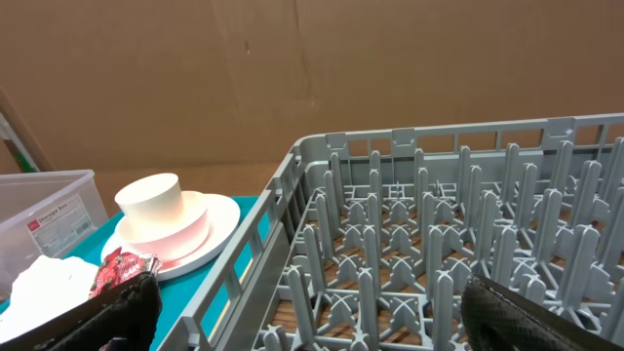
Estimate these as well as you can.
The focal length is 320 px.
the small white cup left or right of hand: Left
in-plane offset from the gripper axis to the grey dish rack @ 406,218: 0.119 m to the right, 0.143 m down
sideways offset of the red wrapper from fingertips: 0.195 m to the left
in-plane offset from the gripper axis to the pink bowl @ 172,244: 0.167 m to the left, 0.163 m down
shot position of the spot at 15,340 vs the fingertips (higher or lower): Lower
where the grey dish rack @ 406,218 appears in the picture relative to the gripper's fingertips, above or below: Above
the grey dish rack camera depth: 0.393 m
